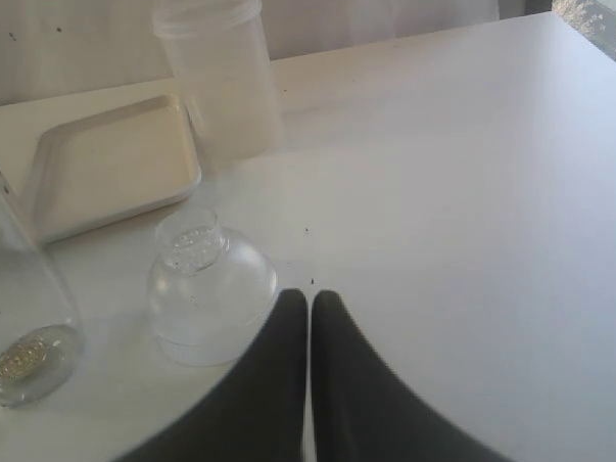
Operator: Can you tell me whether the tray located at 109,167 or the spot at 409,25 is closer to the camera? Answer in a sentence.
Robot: I'd say the tray located at 109,167.
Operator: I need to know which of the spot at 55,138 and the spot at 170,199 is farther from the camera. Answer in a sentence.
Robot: The spot at 55,138 lies farther out.
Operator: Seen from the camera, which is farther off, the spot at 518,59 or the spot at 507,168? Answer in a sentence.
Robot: The farther one is the spot at 518,59.
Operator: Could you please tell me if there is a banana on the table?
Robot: No, there isn't.
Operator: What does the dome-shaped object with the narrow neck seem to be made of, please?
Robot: It seems to be made of clear glass or transparent plastic.
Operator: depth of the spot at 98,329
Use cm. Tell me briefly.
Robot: Somewhere near 36.0cm.
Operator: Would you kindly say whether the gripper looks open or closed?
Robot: The gripper looks closed or nearly closed, as its two dark fingertips are very close together.
